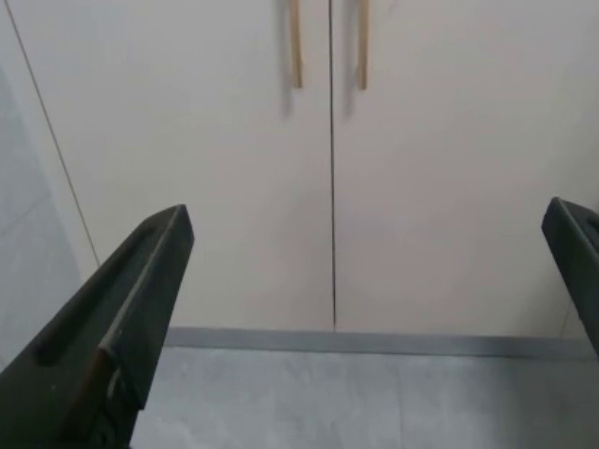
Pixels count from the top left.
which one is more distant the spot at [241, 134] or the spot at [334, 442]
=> the spot at [334, 442]
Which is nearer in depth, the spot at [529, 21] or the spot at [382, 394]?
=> the spot at [529, 21]
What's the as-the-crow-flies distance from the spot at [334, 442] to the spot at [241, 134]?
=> ~561 millimeters
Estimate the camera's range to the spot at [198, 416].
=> ~895 millimeters
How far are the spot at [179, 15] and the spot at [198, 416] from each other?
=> ~688 millimeters
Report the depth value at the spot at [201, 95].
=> ~659 millimeters
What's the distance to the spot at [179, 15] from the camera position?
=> ~603 millimeters
